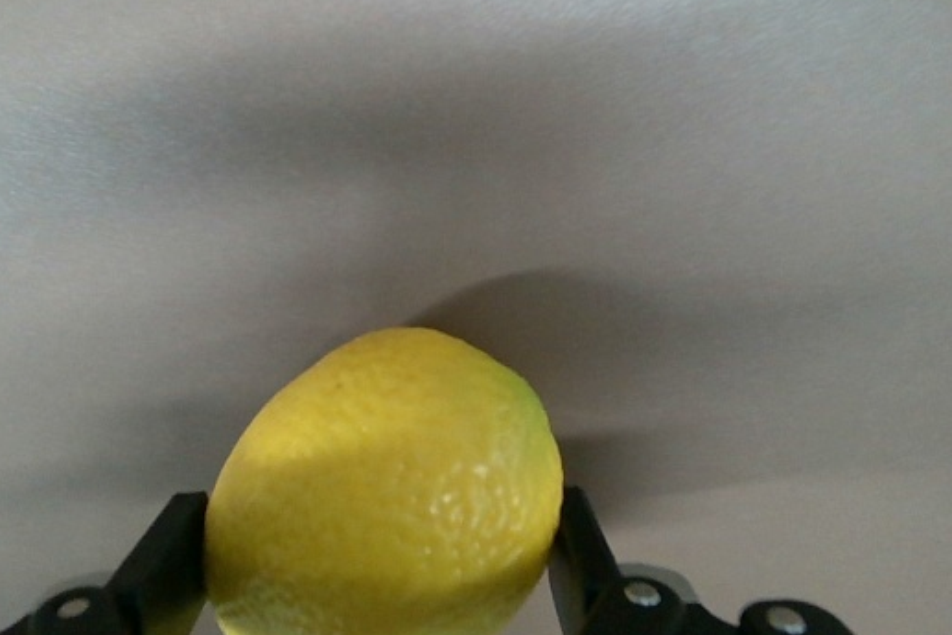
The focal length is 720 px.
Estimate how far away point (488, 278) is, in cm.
16.5
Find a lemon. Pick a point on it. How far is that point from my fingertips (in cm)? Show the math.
Where the fingertips would meet: at (379, 510), depth ≈ 16.4 cm
Lemon: at (382, 516), depth ≈ 11.5 cm
Ahead = object depth - fingertip depth = 11.5 - 16.4 = -4.9 cm
Right of the fingertips ≈ 0.4 cm
Down from the fingertips ≈ -1.7 cm
Total distance = sqrt(ahead^2 + right^2 + down^2) = sqrt((-4.9)^2 + 0.4^2 + (-1.7)^2) = 5.2 cm
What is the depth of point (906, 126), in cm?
14.4
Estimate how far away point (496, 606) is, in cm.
12.4
